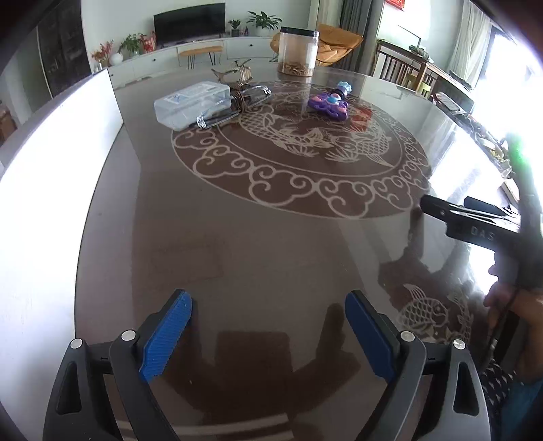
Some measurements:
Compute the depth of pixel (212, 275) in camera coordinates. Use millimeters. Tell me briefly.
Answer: Around 131 mm.
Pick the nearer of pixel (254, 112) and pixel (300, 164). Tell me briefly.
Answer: pixel (300, 164)
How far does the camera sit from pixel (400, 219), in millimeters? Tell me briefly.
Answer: It's roughly 164 mm from the lens.
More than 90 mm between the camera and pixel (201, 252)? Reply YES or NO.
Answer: YES
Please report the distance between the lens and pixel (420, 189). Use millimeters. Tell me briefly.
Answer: Around 191 mm.
